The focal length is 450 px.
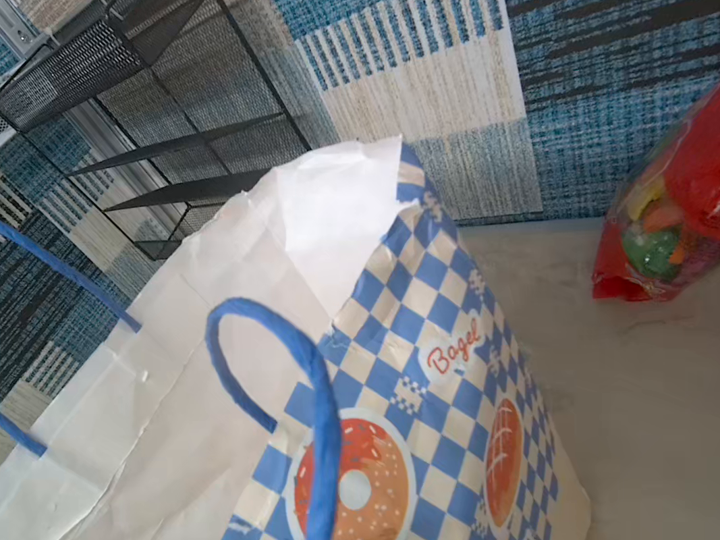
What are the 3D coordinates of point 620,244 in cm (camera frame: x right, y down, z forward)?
(20.3, -1.6, 40.6)

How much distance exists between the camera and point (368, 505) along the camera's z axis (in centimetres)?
15.4

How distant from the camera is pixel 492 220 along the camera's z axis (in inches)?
23.58

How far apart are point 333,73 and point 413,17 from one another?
0.107 m

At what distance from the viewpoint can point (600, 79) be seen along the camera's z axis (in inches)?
18.01

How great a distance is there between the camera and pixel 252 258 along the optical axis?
0.257 metres

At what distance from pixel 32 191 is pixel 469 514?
2.510 ft

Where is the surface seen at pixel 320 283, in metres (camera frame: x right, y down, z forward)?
(-0.025, 0.009, 0.274)

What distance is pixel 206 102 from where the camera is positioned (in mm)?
627

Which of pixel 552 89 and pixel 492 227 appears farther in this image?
pixel 492 227

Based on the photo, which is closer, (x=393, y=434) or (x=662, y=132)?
(x=393, y=434)

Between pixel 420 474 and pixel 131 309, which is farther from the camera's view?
pixel 131 309

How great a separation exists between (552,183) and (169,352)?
1.474 feet

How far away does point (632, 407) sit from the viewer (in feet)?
1.229

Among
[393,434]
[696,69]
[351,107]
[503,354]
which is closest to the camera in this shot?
[393,434]

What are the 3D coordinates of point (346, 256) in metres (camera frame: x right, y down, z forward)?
(-0.010, -0.006, 0.260)

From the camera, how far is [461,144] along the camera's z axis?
1.795 ft

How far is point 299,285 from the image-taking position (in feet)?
0.891

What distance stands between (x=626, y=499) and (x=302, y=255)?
274 millimetres

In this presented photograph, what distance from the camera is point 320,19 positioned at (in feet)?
1.646

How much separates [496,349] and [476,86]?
347 millimetres

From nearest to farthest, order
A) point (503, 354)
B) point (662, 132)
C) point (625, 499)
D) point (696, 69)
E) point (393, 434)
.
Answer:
point (393, 434), point (503, 354), point (625, 499), point (696, 69), point (662, 132)

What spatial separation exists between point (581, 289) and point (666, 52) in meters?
0.188
